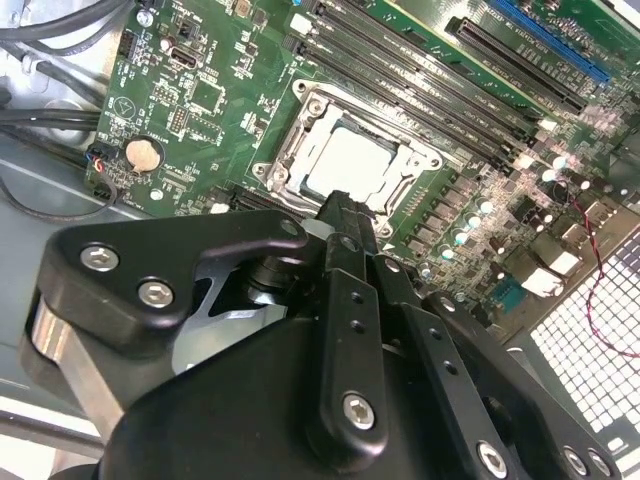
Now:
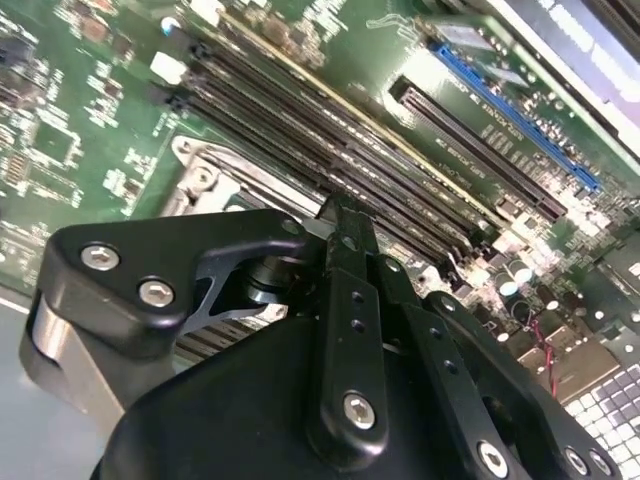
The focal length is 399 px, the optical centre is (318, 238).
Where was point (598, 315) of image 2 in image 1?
[623, 192]
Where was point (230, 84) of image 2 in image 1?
[334, 35]
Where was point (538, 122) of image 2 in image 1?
[560, 24]
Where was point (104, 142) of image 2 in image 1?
[242, 91]
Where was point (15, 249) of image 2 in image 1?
[171, 187]
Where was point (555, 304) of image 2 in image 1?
[587, 184]
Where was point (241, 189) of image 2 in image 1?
[343, 115]
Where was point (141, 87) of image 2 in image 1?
[271, 45]
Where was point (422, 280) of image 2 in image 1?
[479, 179]
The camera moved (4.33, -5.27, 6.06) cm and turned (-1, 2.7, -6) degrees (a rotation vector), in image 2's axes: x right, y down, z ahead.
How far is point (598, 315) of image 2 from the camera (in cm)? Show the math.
Match in image 1: (623, 192)
Lens distortion: small
With the camera's turn undone = (623, 192) rotated by (1, -2.7, 6) degrees = (598, 217)
Parallax in y = 217 - 315 = -98 px
Pixels from centre = 217 - 238 = -21 px
Depth = (focal length * move down - pixels from centre * move ahead) / parallax = (399 * (-5.27) - (-21) * 6.06) / (-98) = (-2102.73 - (-127.26)) / (-98) = -1975.47 / (-98) = 20.2 cm
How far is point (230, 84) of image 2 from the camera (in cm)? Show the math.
Match in image 1: (334, 35)
Lens distortion: small
With the camera's turn undone = (334, 35) rotated by (1, -2.7, 6) degrees = (337, 28)
Parallax in x = 337 - 230 = 107 px
Pixels from centre = 337 - 318 = 19 px
Depth = (focal length * move right - pixels from centre * move ahead) / parallax = (399 * 4.33 - 19 * 6.06) / 107 = (1727.67 - 115.14) / 107 = 1612.53 / 107 = 15.1 cm
